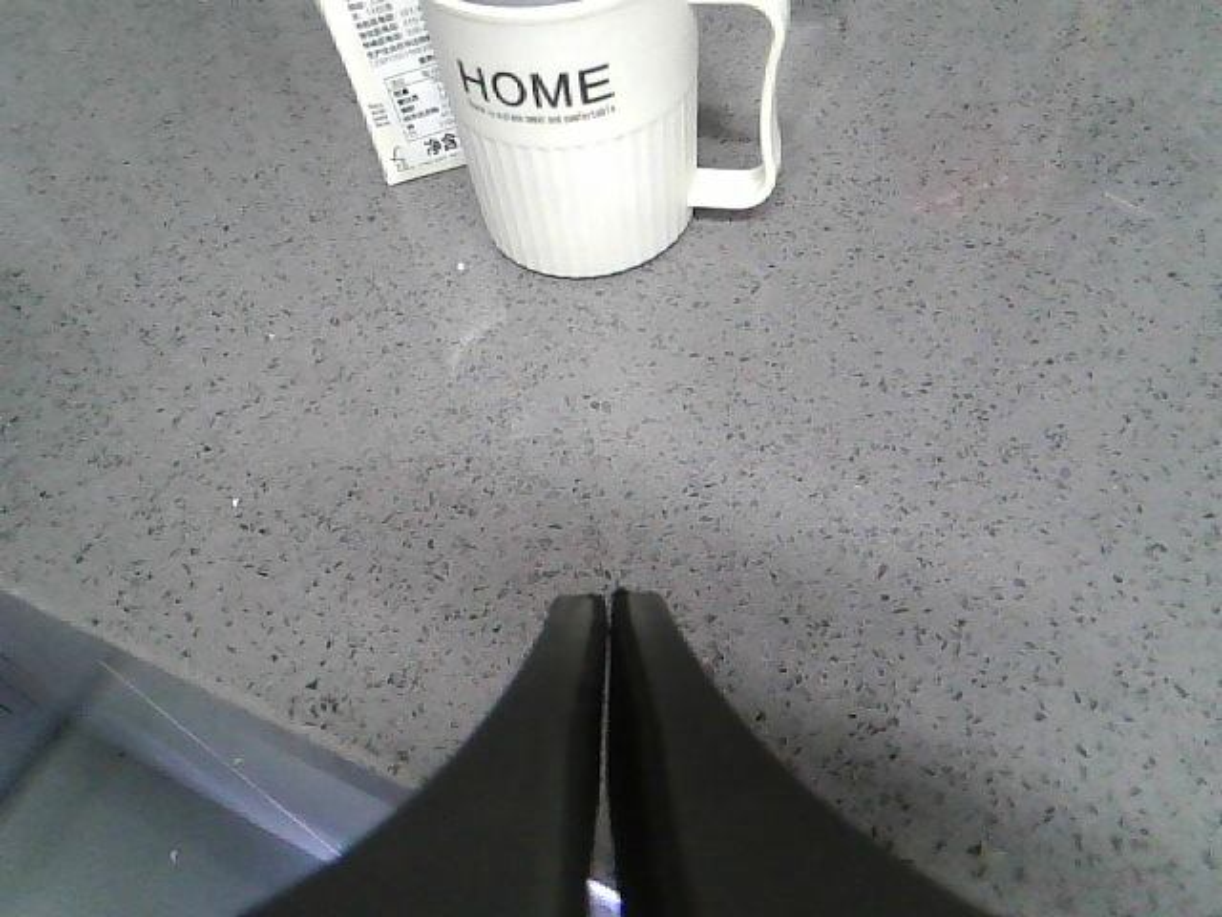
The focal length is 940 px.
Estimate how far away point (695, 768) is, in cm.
7.5
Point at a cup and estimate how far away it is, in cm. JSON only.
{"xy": [569, 94], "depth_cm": 26.2}
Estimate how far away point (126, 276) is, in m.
0.34
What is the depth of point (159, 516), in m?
0.28
